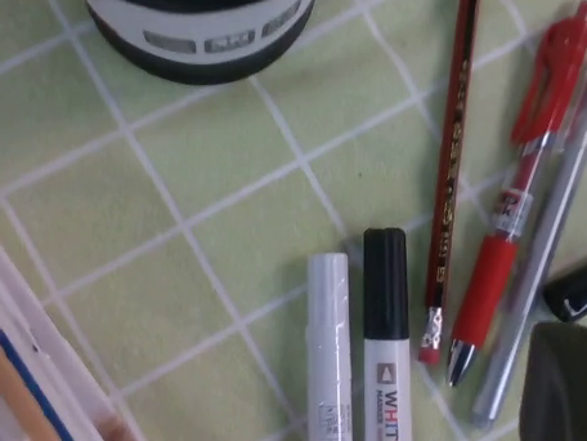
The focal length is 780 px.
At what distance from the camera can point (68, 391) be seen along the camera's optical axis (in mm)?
245

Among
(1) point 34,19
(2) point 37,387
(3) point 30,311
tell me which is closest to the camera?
(2) point 37,387

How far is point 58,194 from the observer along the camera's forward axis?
26.9 centimetres

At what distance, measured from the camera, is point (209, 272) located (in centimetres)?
27.1

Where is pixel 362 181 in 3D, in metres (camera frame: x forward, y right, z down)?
(0.277, 0.025, -0.014)

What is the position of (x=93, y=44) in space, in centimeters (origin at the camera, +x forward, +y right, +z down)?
(27.6, -7.0, -6.2)

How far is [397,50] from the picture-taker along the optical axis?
283mm

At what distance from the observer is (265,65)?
10.80 inches

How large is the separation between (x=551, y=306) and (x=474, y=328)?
3.0 centimetres

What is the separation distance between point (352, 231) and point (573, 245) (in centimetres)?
8.1

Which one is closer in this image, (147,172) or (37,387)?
(37,387)

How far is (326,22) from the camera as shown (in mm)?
282

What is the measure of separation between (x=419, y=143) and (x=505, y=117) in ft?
0.110

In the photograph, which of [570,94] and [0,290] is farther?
[570,94]

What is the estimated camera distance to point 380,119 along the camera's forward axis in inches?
11.01

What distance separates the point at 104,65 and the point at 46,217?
0.057m

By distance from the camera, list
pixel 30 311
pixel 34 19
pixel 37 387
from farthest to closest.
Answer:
pixel 34 19 → pixel 30 311 → pixel 37 387

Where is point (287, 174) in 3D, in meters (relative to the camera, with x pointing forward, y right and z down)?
(0.276, -0.002, -0.016)

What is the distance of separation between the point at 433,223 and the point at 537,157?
43mm

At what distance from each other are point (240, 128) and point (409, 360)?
0.100m

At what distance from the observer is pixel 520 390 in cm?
27.7

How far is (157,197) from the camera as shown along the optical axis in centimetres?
27.2

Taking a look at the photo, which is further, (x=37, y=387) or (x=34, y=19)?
(x=34, y=19)
